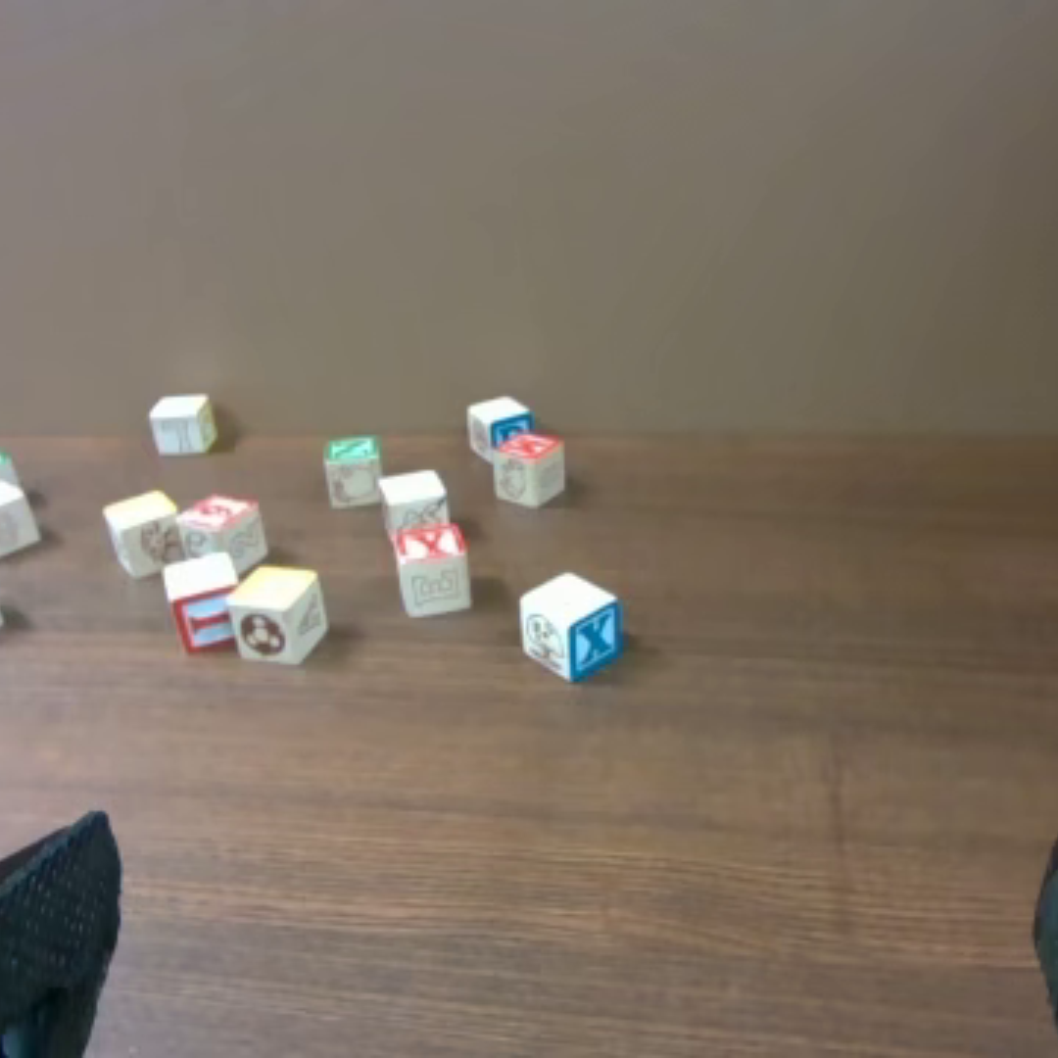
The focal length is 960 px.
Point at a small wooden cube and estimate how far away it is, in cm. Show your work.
Location: (571, 612)
Opposite edges: (571, 574), (571, 680)
Span in pixels = 680 - 574 = 106 px
Physical span: about 4.5 cm
Depth = focal length * physical span / span in pixels = 960 * 4.5 / 106 = 40.8 cm
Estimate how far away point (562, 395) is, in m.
0.625
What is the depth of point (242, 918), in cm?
30.2
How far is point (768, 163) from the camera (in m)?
0.545
